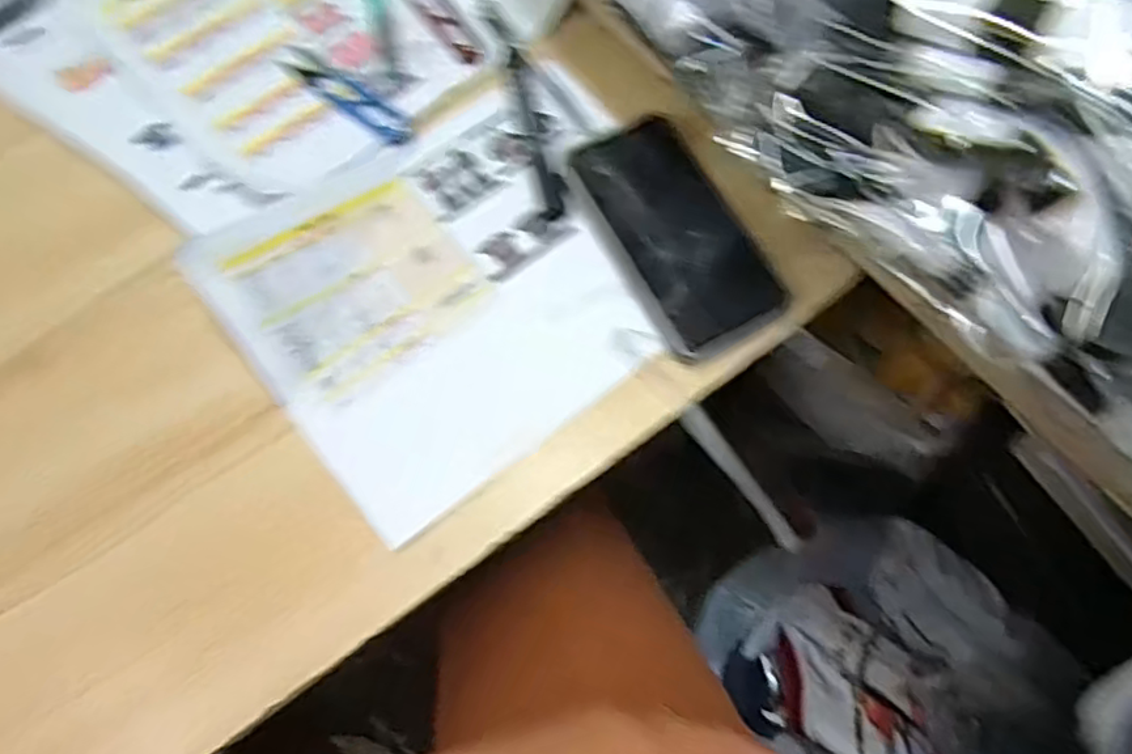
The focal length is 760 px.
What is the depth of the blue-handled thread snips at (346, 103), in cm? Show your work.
Edge pixels: (284, 50), (410, 140)
True span across the line of sight: about 10.3 cm
Apparent span = sqrt((410 - 284)^2 + (140 - 50)^2) = 155 px
Distance = focal length * true span / apparent span = 760 * 10.3 / 155 = 50.5 cm
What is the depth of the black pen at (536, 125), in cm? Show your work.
Edge pixels: (515, 48), (556, 222)
True span across the line of sight: about 11.7 cm
Apparent span = sqrt((556 - 515)^2 + (222 - 48)^2) = 179 px
Distance = focal length * true span / apparent span = 760 * 11.7 / 179 = 49.7 cm
